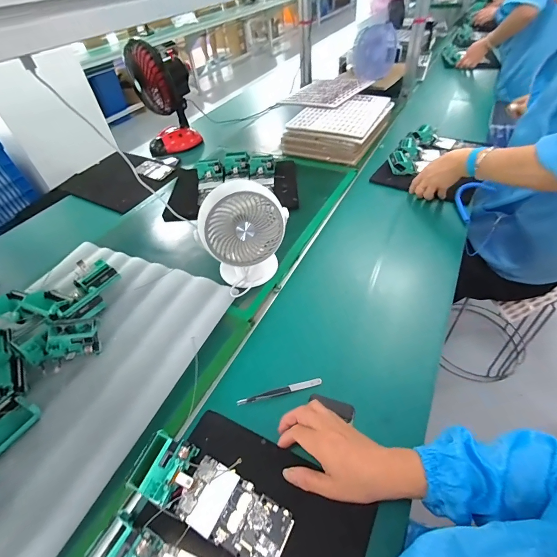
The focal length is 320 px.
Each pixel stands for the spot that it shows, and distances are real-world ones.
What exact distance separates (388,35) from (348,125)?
0.59 m

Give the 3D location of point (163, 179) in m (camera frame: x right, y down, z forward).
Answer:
(-0.347, -0.299, 0.956)

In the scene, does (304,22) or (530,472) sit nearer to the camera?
(530,472)

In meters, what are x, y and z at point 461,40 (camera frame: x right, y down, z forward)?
(1.076, -1.404, 1.861)

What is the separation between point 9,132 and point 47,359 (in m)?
1.26

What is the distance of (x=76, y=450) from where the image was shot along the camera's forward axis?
0.44 meters

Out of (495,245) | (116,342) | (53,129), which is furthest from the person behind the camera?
(53,129)

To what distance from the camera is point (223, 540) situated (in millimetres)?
348

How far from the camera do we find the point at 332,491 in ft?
1.13

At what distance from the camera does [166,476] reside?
37.7 centimetres

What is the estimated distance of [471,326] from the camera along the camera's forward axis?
120.9cm

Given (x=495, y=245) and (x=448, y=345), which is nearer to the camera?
(x=495, y=245)

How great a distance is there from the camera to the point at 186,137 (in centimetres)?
115.1

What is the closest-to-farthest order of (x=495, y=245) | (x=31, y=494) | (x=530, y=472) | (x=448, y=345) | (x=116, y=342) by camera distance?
1. (x=530, y=472)
2. (x=31, y=494)
3. (x=116, y=342)
4. (x=495, y=245)
5. (x=448, y=345)

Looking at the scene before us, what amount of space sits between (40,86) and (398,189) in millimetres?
1615

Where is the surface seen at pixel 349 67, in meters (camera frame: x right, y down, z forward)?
(0.307, -0.916, 1.369)

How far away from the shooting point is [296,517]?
1.173 feet

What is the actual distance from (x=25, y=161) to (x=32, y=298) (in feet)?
3.72

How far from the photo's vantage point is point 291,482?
14.49 inches

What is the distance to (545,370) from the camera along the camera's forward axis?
4.491 ft

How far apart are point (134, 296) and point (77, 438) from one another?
248 mm

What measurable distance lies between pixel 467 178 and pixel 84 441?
34.10 inches

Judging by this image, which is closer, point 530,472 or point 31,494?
point 530,472
